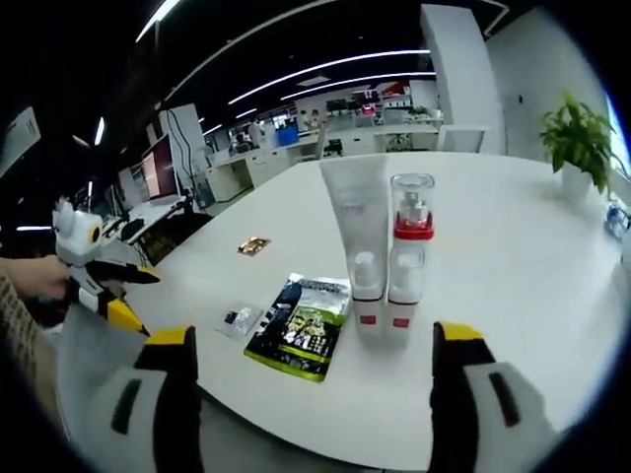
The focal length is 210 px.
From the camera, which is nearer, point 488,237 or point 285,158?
point 488,237

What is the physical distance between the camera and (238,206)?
30.93 inches

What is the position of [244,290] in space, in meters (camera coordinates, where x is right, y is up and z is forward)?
(-0.124, -0.098, 0.344)

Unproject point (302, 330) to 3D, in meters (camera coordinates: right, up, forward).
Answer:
(-0.015, -0.121, 0.242)

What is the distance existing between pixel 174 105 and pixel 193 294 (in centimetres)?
516.9

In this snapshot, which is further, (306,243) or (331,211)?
(331,211)

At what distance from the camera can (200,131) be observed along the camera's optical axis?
3717mm

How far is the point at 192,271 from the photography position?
1.445 ft

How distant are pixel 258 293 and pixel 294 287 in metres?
0.063

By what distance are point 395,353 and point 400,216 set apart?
0.147 meters

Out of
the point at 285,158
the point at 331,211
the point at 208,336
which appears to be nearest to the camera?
the point at 208,336

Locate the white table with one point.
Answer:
[513,236]

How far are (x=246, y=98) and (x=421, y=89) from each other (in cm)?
452.2

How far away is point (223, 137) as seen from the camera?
509.9cm

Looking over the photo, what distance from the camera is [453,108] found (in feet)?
5.461

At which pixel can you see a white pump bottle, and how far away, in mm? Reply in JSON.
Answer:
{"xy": [408, 251], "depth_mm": 150}

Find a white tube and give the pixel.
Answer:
[358, 242]

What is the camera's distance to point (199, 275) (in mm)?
417

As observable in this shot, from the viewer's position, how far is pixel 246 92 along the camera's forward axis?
13.555ft

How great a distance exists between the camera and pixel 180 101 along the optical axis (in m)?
3.285
